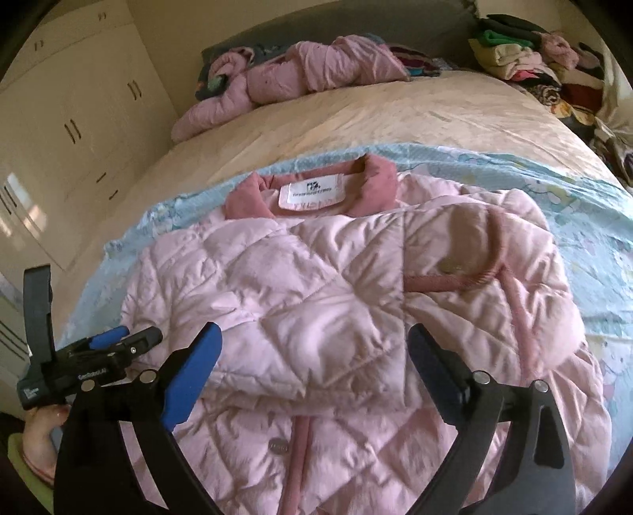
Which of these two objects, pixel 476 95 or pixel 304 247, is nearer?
pixel 304 247

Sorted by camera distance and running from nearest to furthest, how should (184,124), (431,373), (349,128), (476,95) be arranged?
(431,373)
(349,128)
(476,95)
(184,124)

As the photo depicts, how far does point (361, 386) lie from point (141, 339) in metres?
0.18

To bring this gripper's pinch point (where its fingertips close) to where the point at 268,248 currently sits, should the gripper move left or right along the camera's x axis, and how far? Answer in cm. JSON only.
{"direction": "left", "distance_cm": 3.8}

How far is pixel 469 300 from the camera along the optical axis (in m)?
0.12

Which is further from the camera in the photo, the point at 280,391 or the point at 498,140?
the point at 498,140

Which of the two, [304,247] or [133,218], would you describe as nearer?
[304,247]

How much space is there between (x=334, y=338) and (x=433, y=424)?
92 millimetres

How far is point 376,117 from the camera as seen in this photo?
1.748ft

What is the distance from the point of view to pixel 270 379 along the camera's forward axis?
129 mm

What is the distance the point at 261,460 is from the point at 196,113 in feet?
4.82

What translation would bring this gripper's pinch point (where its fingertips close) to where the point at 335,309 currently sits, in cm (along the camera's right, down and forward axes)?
(1.2, -0.5, 2.0)

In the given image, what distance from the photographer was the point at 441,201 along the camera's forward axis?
202 millimetres

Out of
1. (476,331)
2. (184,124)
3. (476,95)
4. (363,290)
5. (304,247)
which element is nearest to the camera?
(476,331)

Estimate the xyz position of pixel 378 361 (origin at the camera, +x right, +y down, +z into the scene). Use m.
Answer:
(0.035, 0.055, 0.121)

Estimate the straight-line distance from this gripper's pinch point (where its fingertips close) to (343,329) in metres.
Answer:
0.02

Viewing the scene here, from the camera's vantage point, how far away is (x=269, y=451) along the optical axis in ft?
0.43

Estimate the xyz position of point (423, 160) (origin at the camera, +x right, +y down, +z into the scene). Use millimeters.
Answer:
(171, -155, 331)

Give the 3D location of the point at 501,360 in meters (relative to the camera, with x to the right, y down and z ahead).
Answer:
(0.095, 0.051, 0.088)

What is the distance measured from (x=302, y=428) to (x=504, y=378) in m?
0.13

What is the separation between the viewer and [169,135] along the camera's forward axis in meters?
1.98

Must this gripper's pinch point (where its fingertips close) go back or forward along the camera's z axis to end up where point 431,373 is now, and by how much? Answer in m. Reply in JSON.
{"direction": "back", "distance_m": 0.048}

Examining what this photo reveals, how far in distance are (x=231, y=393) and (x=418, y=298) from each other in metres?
0.14

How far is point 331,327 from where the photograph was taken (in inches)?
5.50

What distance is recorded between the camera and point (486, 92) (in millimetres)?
587

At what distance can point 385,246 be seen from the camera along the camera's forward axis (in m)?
0.17

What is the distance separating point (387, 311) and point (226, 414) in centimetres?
14.8
